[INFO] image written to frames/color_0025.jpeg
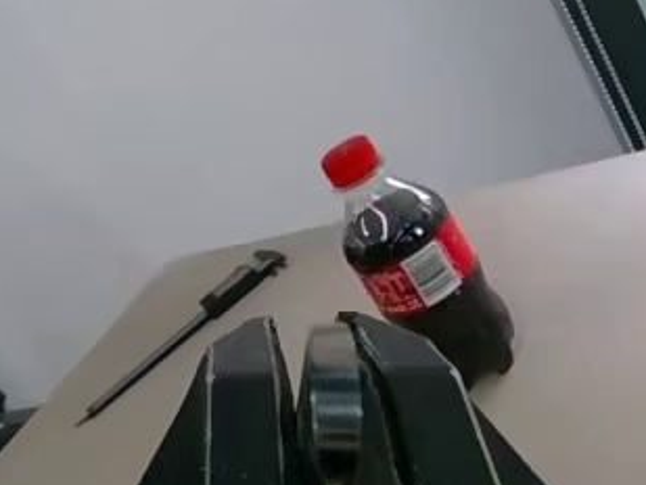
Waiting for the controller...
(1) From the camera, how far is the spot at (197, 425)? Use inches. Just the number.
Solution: 3
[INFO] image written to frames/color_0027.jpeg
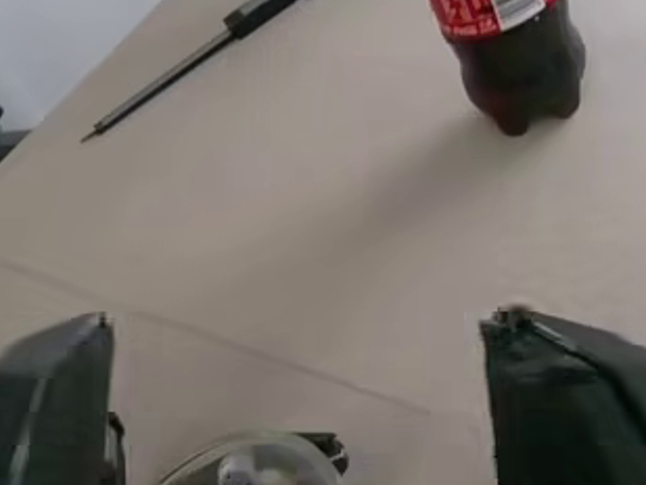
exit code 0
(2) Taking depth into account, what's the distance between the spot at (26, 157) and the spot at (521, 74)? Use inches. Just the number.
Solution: 19
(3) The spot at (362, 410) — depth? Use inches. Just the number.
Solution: 14
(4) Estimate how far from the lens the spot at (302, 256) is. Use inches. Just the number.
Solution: 17
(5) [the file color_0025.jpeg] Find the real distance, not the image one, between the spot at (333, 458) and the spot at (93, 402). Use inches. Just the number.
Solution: 27
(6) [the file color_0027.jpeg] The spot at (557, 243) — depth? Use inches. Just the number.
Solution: 15
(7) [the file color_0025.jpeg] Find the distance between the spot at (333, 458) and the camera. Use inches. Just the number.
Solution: 3
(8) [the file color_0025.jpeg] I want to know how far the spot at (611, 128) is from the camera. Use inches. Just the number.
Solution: 33
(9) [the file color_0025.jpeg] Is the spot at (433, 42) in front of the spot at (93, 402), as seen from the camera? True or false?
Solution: False.
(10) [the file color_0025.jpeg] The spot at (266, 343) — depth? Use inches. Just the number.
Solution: 3
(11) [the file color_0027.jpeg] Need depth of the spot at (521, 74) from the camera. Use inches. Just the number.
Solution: 16
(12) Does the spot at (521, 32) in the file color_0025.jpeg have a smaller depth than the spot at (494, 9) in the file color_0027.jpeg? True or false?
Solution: False.
